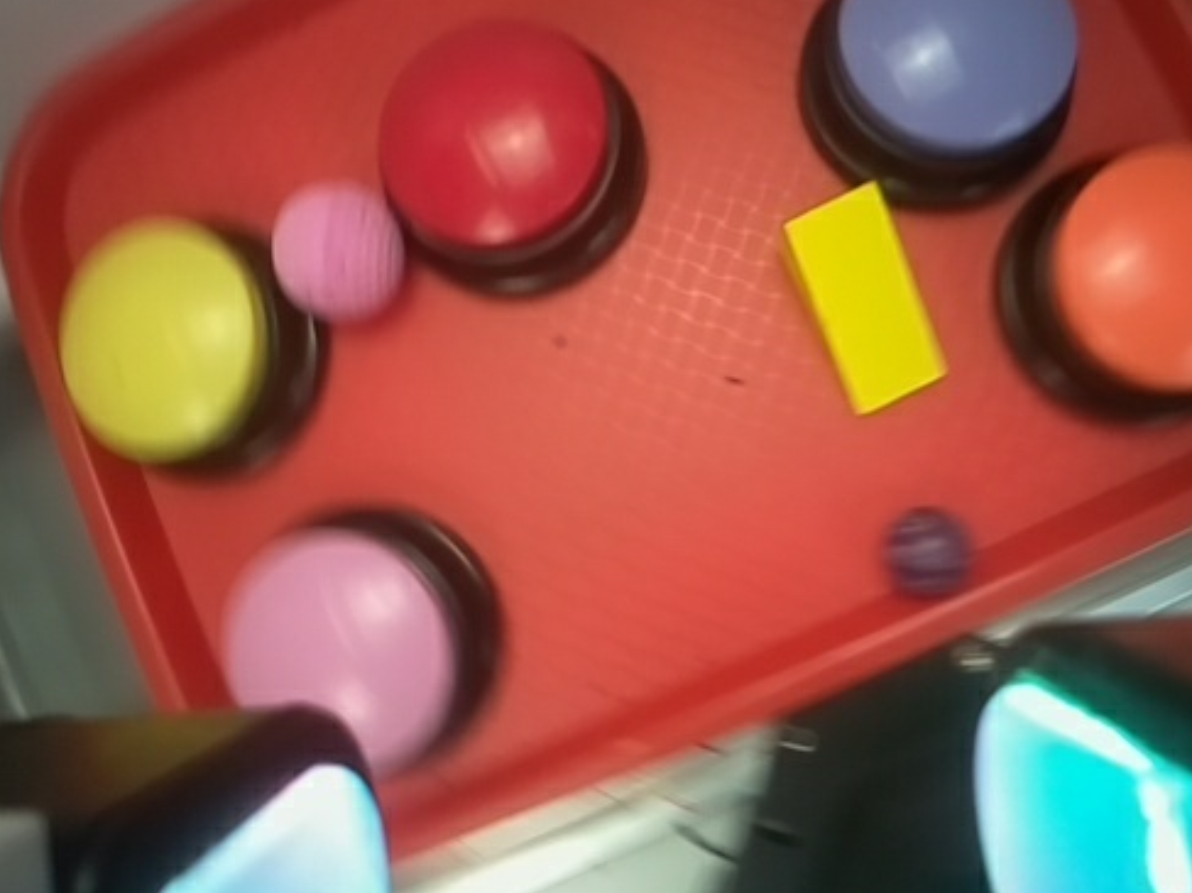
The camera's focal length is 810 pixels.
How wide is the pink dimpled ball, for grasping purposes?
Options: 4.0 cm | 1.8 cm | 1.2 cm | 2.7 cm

4.0 cm

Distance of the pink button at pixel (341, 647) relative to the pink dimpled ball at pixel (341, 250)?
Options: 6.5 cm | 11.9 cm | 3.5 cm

11.9 cm

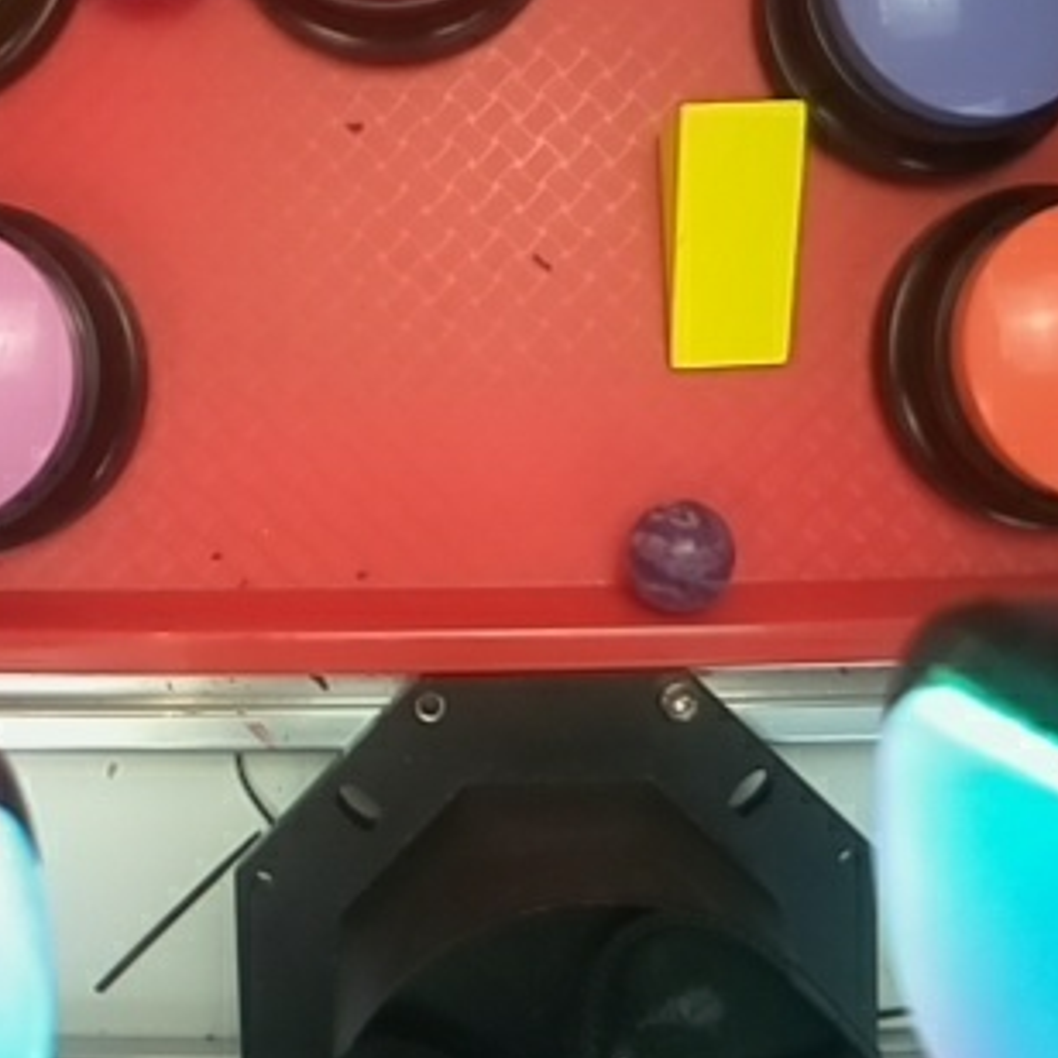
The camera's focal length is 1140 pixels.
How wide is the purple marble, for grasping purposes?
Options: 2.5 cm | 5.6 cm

2.5 cm

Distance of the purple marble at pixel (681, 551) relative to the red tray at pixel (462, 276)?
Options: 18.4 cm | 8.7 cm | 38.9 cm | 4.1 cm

8.7 cm

